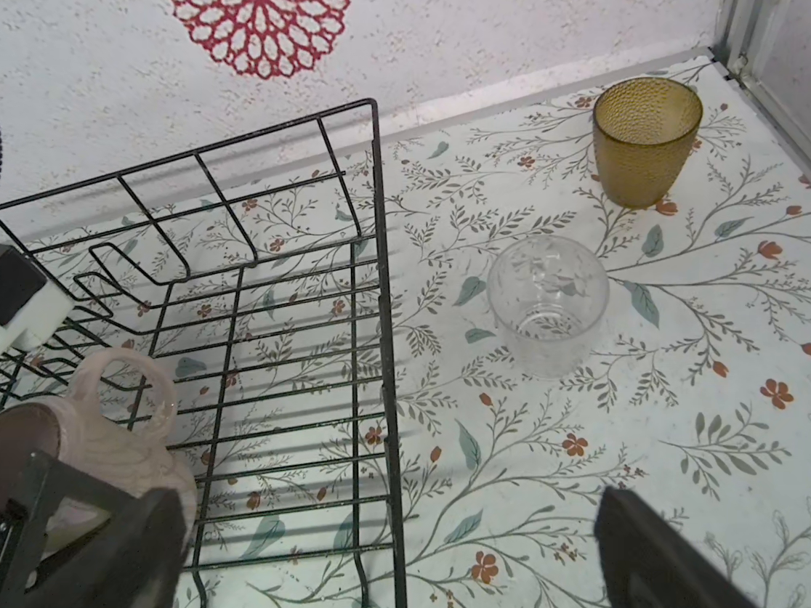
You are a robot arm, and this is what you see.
Q1. Image-space vertical direction needed to move the dish rack at (234,277) onto the amber tumbler: up or down? Answer in JSON.
A1. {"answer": "up"}

Q2. State whether the dish rack at (234,277) appears to the right or left of the fingertips in the image. Answer in JSON.
A2. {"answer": "left"}

Q3. Which lateral direction should the end effector move to get clear of the amber tumbler? Answer in JSON.
A3. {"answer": "left"}

